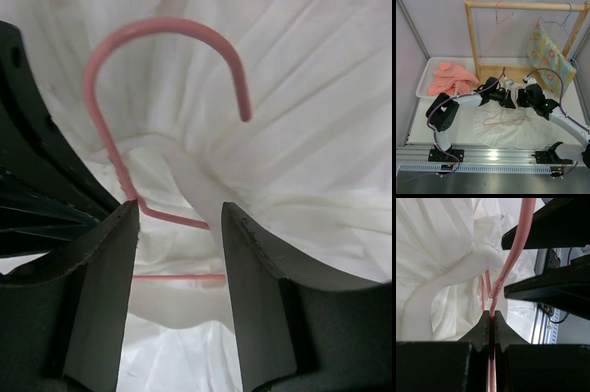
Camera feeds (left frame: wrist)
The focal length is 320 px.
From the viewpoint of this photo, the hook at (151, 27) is 22cm away.
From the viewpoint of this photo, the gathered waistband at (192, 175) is 26cm away.
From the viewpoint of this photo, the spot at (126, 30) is 22cm away.
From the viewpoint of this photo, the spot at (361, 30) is 20cm away.
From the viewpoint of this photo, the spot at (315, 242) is 27cm away.
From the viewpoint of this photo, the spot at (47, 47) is 24cm away.
